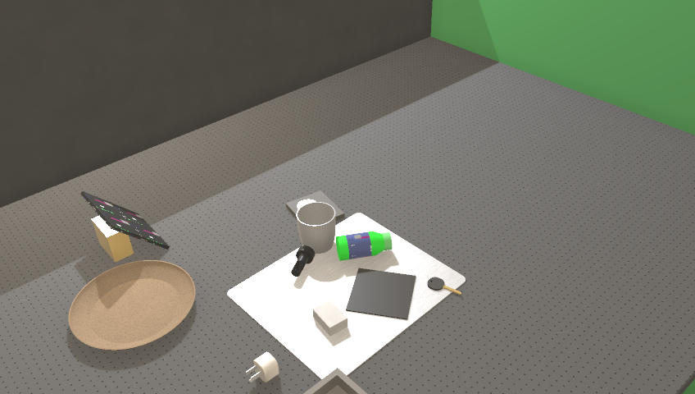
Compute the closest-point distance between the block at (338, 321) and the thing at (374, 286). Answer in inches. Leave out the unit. 0.6
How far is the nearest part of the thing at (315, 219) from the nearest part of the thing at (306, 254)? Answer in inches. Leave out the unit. 0.4
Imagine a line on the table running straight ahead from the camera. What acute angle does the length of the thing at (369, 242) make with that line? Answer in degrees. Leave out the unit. 80
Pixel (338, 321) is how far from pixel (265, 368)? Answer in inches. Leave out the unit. 5.4
